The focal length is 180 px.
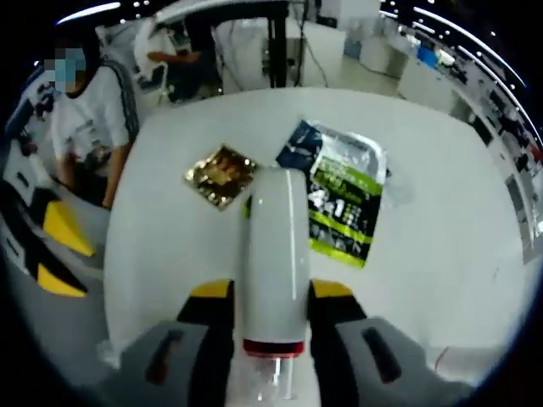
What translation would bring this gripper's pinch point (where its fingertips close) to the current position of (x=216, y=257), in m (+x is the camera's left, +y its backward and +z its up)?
(0.056, -0.009, 0.010)

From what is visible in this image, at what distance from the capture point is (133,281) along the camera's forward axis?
0.121m

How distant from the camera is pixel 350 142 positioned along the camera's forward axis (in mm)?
193

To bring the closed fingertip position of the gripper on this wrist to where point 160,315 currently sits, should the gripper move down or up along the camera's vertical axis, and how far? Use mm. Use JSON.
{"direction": "down", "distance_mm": 44}

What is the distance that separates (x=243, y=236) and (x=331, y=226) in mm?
75

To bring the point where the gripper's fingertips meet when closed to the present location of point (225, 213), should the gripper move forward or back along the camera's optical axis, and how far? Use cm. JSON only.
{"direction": "forward", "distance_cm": 2.7}

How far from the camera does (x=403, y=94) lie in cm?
169.7

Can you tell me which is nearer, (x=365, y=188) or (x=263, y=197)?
(x=263, y=197)

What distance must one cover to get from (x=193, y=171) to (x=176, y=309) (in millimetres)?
138

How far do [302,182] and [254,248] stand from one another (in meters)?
0.059

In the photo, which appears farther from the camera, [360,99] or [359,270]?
[360,99]

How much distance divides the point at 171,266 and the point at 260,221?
3.74 inches

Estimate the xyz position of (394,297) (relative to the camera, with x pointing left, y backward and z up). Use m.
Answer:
(-0.110, -0.114, -0.085)

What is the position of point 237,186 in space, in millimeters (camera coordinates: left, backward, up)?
(33, -167, 15)

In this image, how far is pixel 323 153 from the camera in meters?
0.183

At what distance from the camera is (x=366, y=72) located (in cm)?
209.7

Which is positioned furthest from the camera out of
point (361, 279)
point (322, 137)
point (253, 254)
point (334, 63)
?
point (334, 63)

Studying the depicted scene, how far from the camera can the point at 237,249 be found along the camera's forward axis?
0.458ft

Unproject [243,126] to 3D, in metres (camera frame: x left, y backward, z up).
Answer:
(0.036, -0.211, 0.097)

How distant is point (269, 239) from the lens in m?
0.103

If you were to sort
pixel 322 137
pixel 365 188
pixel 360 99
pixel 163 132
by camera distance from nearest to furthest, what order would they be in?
pixel 365 188
pixel 322 137
pixel 163 132
pixel 360 99

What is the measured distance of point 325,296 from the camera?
79mm

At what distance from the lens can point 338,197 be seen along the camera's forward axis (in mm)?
158

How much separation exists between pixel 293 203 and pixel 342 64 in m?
3.366

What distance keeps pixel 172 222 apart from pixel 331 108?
0.262m

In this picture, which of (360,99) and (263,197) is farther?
(360,99)

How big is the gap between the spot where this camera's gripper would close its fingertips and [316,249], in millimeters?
32
